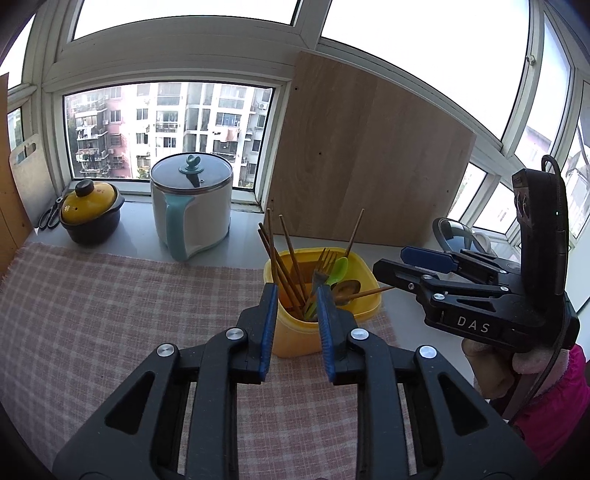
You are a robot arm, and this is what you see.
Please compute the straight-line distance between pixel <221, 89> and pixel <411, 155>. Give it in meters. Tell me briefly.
About 0.482 metres.

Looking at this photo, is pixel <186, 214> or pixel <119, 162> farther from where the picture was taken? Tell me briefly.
Pixel <119, 162> is further.

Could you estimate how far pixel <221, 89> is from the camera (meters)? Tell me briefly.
Approximately 0.431 metres.

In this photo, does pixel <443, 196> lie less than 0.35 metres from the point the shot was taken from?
No.

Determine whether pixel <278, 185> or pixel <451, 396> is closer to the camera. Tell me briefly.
I'd say pixel <451, 396>.

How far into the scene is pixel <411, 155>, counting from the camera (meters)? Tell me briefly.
Close to 0.485 metres.

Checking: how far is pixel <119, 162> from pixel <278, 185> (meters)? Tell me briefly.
My estimate is 0.476 metres.

